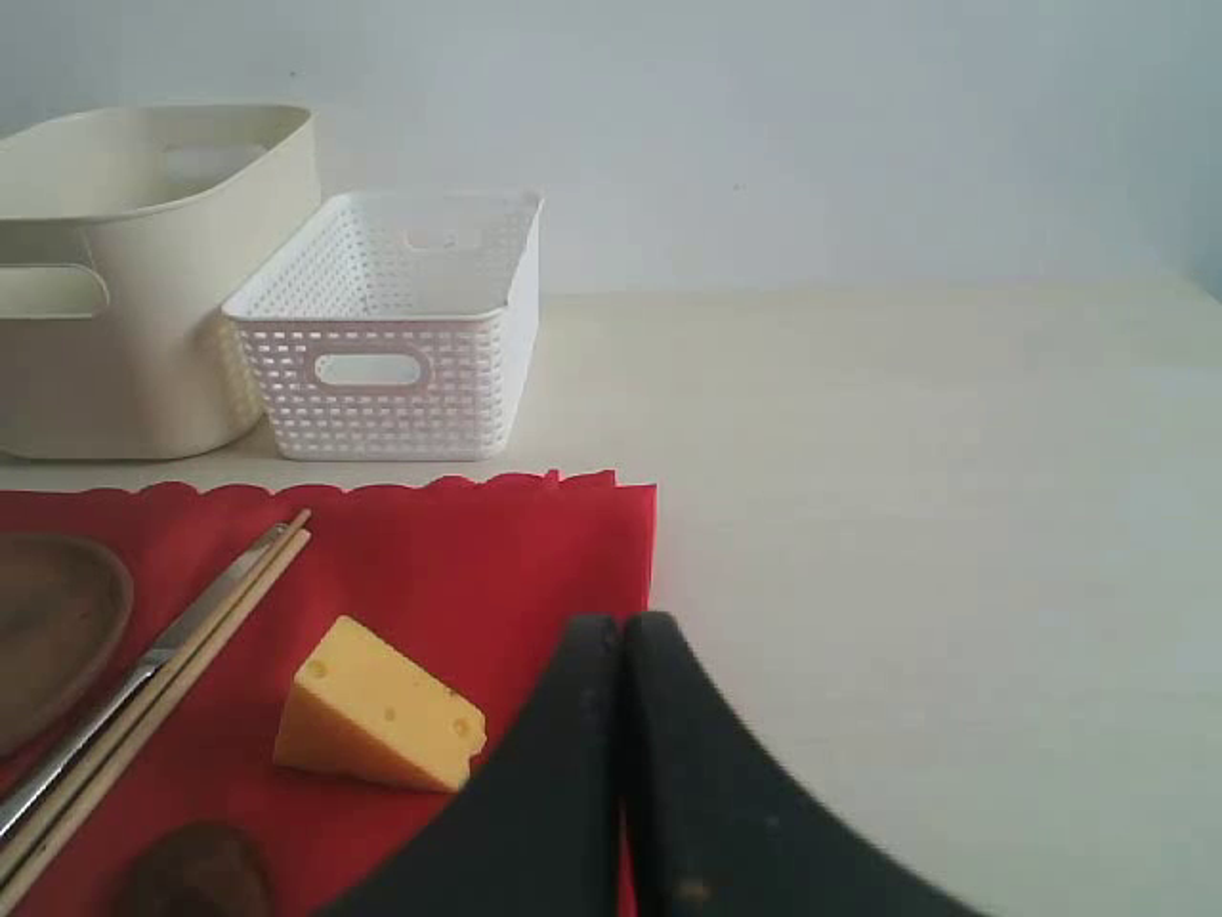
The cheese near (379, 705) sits 32.7 centimeters from the camera.
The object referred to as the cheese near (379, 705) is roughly 7.3 centimeters long.
